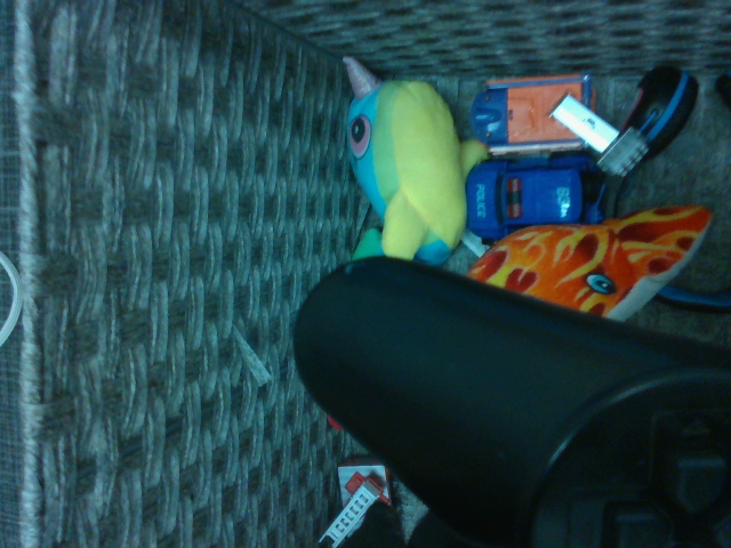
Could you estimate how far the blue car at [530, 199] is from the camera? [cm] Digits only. 50.8
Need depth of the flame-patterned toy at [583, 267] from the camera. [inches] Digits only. 18.2
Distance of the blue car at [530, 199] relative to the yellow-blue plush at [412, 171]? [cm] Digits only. 8.9
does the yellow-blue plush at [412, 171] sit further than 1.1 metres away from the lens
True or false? False.
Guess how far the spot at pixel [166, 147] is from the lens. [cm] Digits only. 35.8
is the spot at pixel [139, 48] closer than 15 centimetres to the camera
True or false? False.
